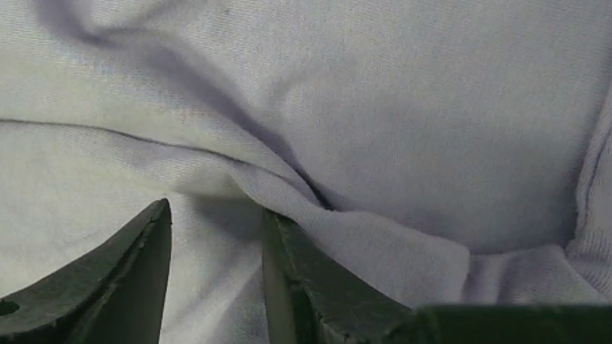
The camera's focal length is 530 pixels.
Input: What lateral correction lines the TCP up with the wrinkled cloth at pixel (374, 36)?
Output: Right: 3.9cm.
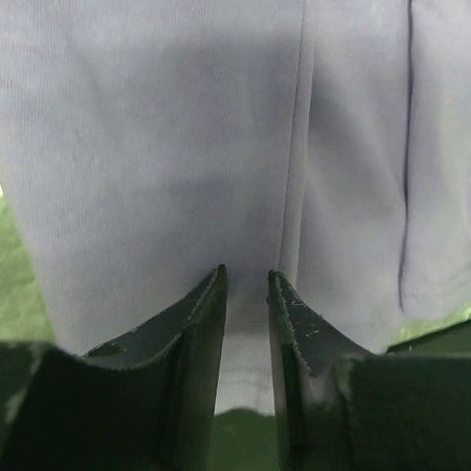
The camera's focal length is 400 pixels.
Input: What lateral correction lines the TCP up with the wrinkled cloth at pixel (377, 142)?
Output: Right: 5.1cm.
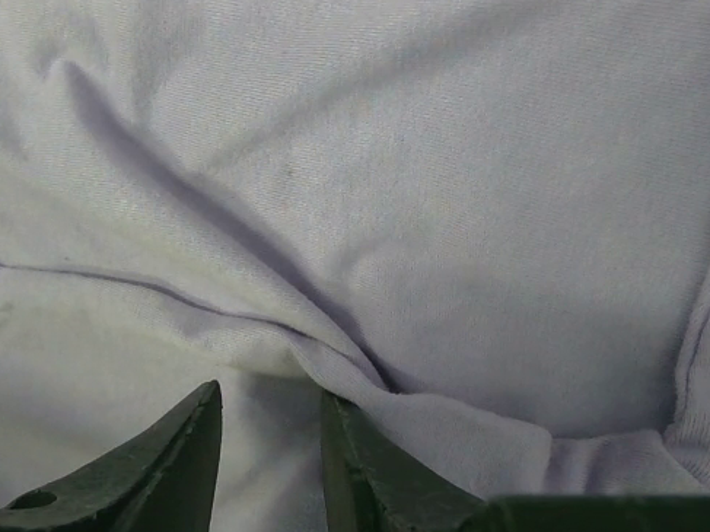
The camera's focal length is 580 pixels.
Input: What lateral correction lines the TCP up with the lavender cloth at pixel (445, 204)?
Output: Right: 3.9cm.
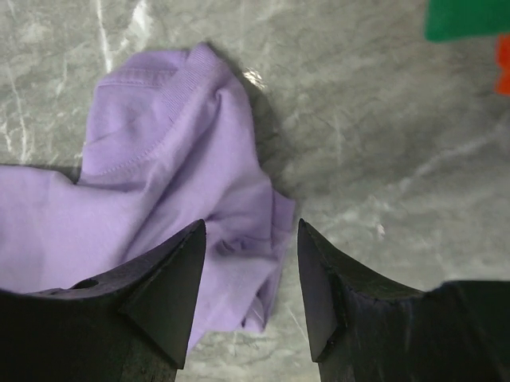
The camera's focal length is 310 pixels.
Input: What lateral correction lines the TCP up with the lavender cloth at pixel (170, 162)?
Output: Left: 4.2cm.
